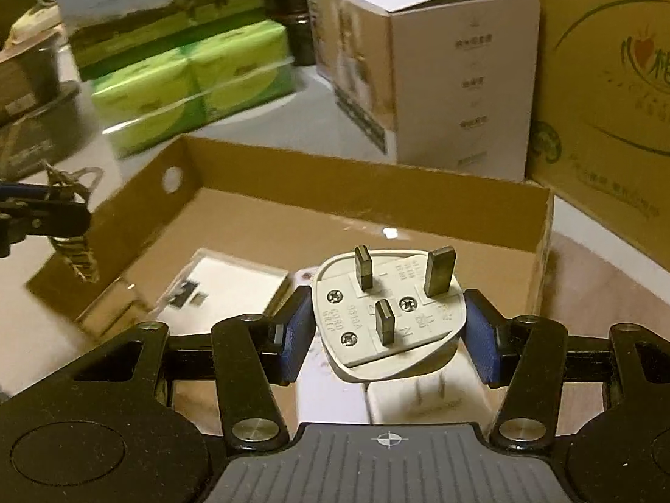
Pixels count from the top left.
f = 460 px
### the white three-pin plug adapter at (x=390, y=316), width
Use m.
0.043 meters or so.

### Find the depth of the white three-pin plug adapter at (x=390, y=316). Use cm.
11.5 centimeters from the camera.

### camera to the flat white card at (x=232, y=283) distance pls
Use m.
Around 0.333 meters.

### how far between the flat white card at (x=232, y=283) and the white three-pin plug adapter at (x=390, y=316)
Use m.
Close to 0.253 meters.

